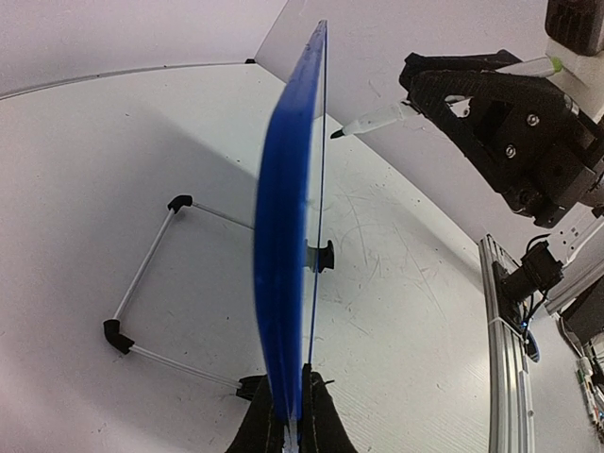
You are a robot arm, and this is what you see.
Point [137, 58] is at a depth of 17.8 in.
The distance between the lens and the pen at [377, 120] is 5.7 in.
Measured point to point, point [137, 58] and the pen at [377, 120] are 19.2 in apart.
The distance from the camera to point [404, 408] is 10.4 in.
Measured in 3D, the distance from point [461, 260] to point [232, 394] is 21.1 in.
